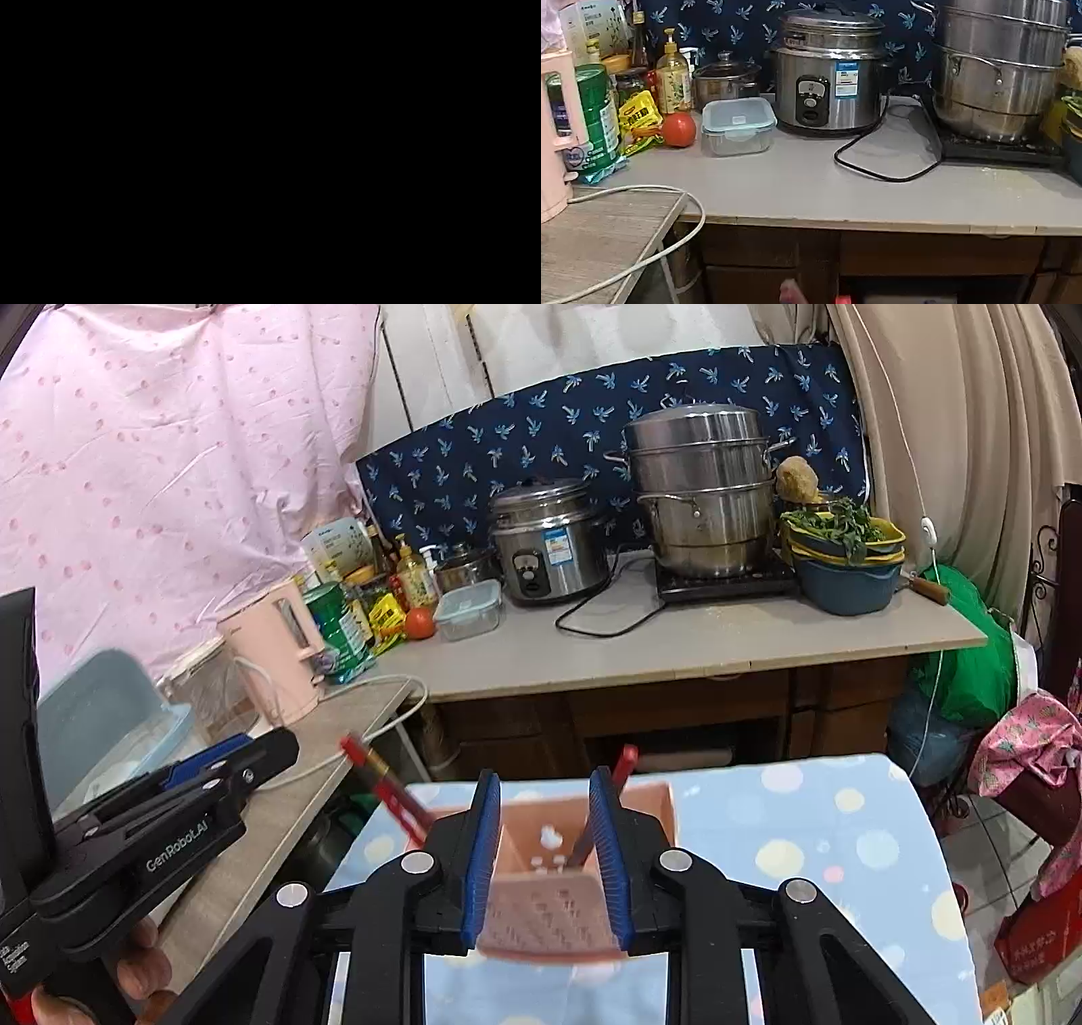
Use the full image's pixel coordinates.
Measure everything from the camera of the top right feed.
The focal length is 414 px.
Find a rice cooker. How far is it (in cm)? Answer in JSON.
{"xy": [830, 78], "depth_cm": 80.8}
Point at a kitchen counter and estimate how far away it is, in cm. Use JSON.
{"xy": [924, 199], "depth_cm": 68.4}
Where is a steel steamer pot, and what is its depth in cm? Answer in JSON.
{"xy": [1001, 57], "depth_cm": 70.8}
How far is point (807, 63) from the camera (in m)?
0.799
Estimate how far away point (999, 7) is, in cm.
66.5
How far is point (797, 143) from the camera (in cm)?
86.7
